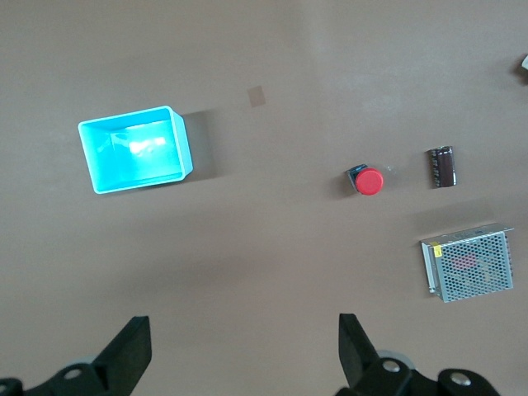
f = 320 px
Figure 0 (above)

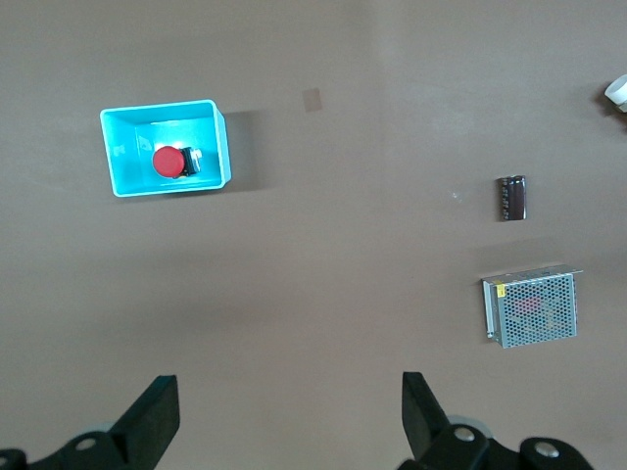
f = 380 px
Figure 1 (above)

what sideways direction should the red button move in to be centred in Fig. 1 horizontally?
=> right
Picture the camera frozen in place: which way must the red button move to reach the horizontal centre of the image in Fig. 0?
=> left
